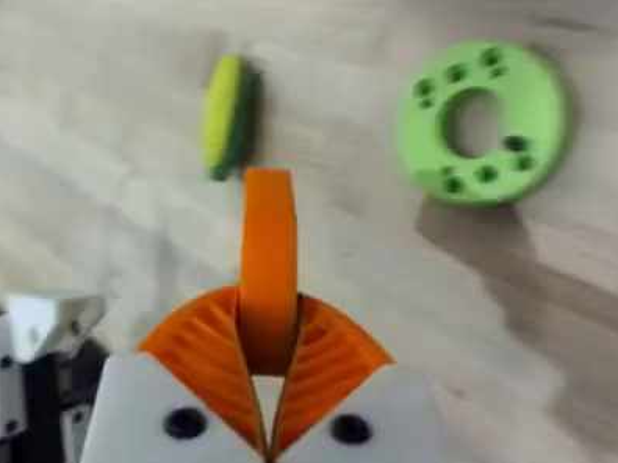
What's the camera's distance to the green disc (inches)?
11.7 in
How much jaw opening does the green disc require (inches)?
3.5 in
